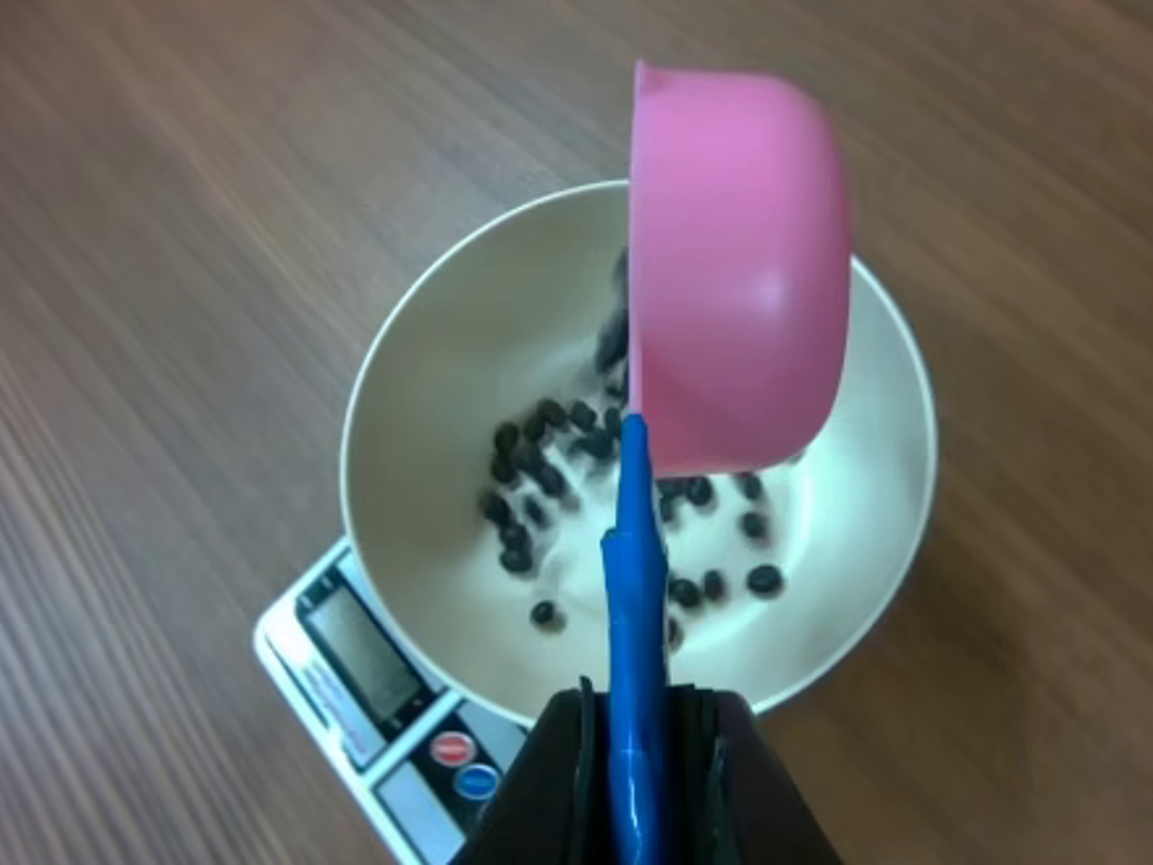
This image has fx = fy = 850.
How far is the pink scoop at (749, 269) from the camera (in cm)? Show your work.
True size ≈ 3.4 cm
Opposite edges: (630, 269), (847, 269)
Apparent size = 847 − 630 = 217 px
Distance = focal length × true size ÷ apparent size = 850 × 3.4 ÷ 217 = 13.3 cm
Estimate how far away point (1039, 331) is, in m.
0.345
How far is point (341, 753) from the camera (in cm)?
30.0
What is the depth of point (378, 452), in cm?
25.9
